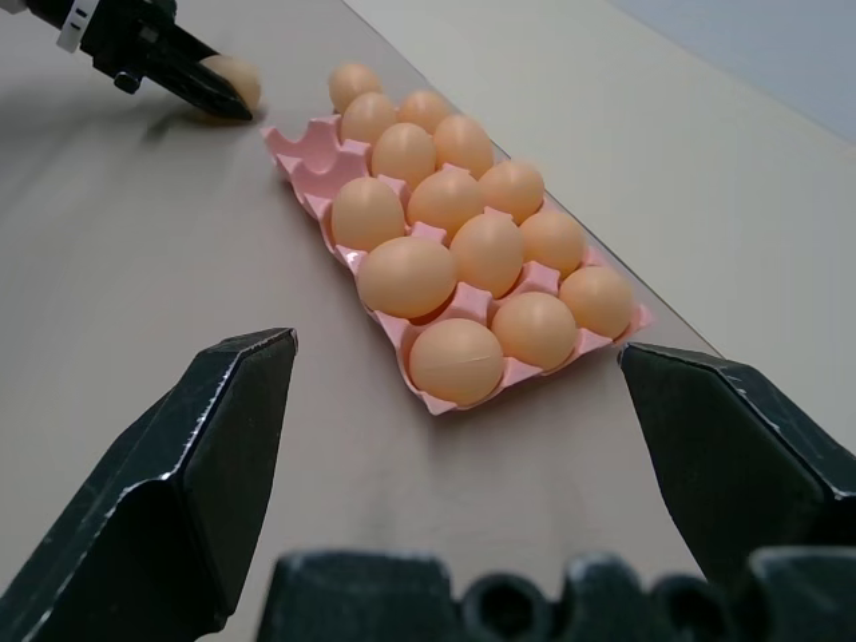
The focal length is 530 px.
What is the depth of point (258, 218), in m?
0.331
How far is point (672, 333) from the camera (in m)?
0.315
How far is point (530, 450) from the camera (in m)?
0.247
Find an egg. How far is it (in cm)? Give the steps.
Location: (456, 364)
Opposite edges: (412, 345), (502, 375)
Apparent size = sqrt((502 - 412)^2 + (375 - 345)^2) = 95 px
Physical size: about 4.2 cm
Distance from the camera = focal length * physical size / apparent size = 530 * 4.2 / 95 = 23.4 cm
